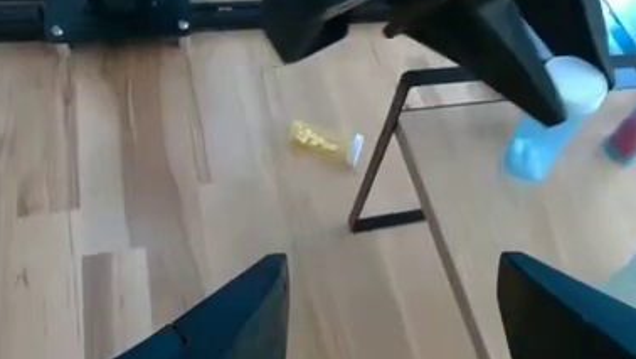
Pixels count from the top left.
[request] Along the viewing direction, how far away is the surface at 169,17 in mm? Roughly is fine. Number only.
[reply] 507
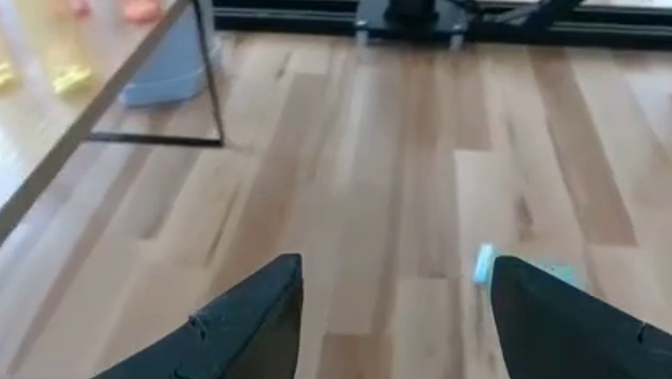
[request] Along the viewing direction, how far away is the surface at 83,117 in mm? Roughly is fine. Number only.
[reply] 264
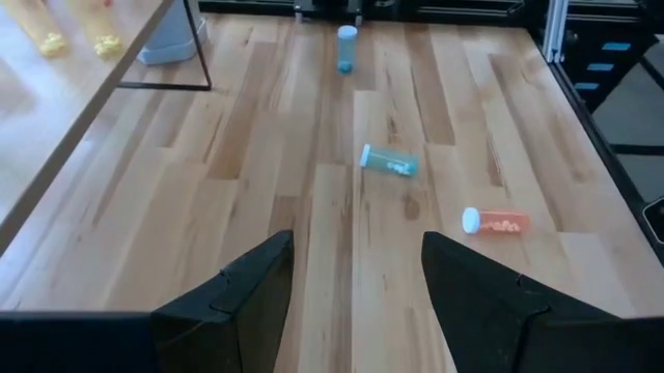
[request] Along the viewing direction, how far away is the surface at 108,196 in mm? Roughly is fine. Number only.
[reply] 368
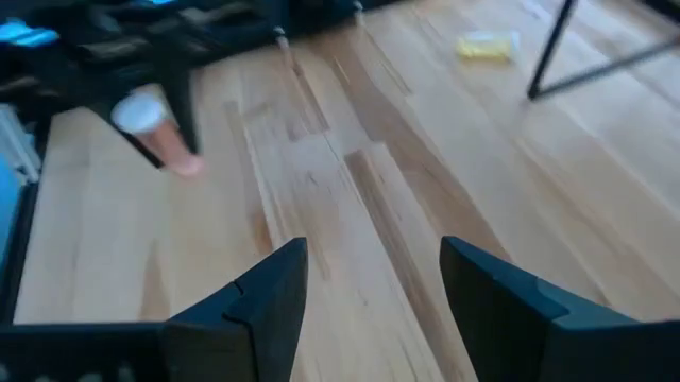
[request] Along the viewing direction, how far away is the surface at 515,222 in mm? Roughly is fine. Number only.
[reply] 284
